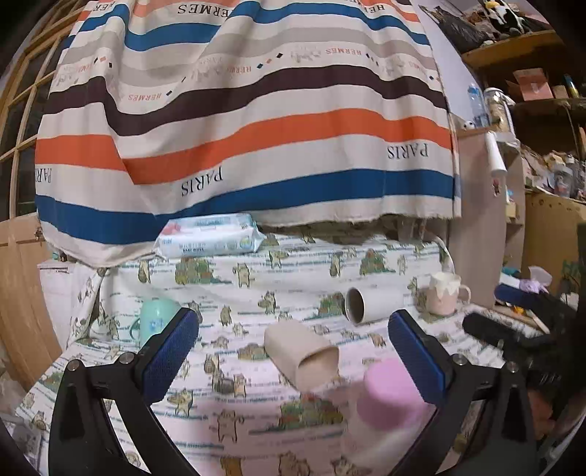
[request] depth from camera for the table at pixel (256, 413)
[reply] 0.21 m
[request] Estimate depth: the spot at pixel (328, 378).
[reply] 0.28 m
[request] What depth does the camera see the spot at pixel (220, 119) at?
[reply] 0.43 m
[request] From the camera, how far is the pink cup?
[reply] 0.13 m
